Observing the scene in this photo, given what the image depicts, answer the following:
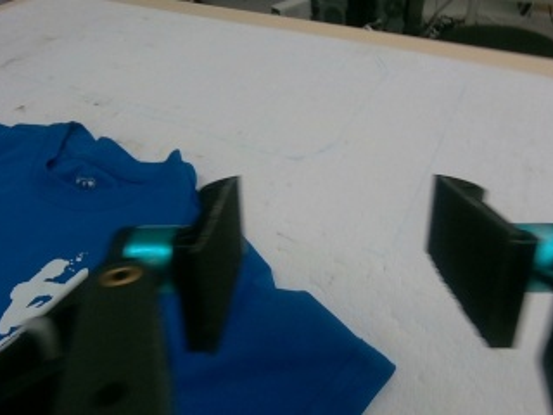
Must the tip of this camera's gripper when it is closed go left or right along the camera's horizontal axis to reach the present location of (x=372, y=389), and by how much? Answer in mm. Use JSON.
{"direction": "right", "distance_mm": 26}

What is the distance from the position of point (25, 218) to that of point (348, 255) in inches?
8.40

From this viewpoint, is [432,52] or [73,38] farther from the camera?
[73,38]

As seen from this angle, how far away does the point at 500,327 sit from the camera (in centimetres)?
7.7

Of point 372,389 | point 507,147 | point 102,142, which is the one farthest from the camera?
point 102,142

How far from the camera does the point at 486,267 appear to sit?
7.9 centimetres

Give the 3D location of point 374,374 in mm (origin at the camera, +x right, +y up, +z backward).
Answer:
(43, -74, -163)

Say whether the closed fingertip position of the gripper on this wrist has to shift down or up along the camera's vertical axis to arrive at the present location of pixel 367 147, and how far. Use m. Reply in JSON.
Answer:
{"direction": "up", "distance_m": 0.051}

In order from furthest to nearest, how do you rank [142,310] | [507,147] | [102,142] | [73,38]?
[73,38], [102,142], [507,147], [142,310]

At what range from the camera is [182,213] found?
0.758 ft

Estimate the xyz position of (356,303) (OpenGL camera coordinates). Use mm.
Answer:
(42, -49, -192)

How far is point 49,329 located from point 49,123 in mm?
337

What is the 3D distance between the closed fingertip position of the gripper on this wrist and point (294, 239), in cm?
11.4

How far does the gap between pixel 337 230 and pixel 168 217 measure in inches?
4.08

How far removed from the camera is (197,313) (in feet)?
0.26

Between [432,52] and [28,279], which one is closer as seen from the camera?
[28,279]

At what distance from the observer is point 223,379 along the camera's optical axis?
0.557ft

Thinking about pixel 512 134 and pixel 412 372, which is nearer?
pixel 412 372

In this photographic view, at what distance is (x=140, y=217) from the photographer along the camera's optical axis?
0.24 m

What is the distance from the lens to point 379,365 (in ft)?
0.54

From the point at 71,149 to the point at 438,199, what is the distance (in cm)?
29.4

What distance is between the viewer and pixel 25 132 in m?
0.33

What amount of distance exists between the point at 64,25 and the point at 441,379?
1.986 ft

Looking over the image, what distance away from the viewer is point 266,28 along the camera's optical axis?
45.1 cm

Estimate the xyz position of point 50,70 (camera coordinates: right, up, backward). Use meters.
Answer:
(-0.248, 0.152, -0.428)

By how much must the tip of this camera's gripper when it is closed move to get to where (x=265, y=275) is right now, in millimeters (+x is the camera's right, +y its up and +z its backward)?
(-21, -30, -90)

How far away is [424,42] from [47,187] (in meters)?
0.37
